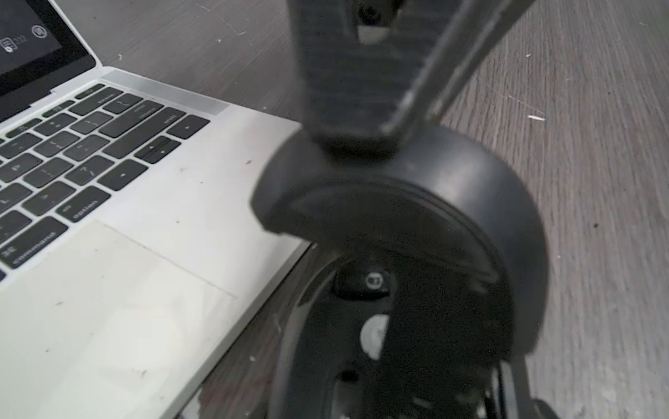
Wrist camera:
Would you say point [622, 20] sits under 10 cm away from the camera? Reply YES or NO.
NO
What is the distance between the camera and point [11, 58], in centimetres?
24.8 cm
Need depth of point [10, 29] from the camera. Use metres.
0.246 m
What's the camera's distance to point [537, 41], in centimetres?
23.3 cm
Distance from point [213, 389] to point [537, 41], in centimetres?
25.9 cm
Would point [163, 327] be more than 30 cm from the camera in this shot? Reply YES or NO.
NO
